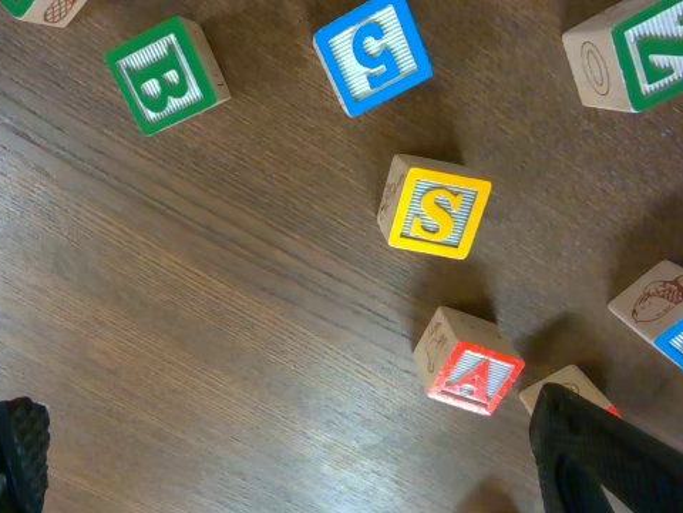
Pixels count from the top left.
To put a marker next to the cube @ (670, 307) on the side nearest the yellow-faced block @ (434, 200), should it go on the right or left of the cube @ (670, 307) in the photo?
Left

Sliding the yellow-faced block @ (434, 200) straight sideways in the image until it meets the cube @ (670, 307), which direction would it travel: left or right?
Right

